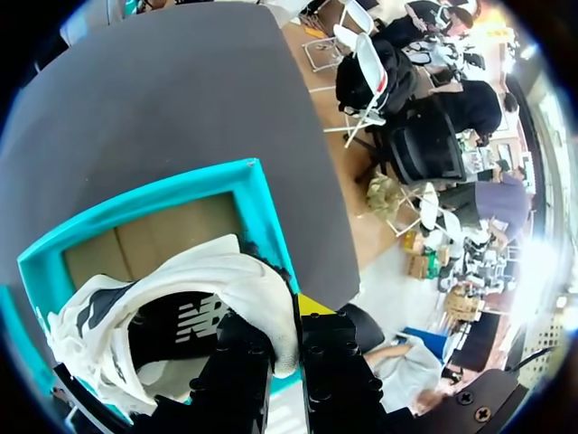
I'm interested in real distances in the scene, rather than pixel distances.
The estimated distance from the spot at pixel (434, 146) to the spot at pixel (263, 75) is 118 centimetres.
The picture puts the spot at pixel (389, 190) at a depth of 147 centimetres.
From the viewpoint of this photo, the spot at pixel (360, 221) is 149 centimetres away.
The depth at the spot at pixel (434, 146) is 90 centimetres.
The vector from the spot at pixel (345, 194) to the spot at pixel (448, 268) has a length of 293 centimetres.
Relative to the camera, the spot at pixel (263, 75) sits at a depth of 33 centimetres.
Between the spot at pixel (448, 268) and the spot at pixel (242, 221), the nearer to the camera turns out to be the spot at pixel (242, 221).
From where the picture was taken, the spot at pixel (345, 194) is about 142 centimetres away.
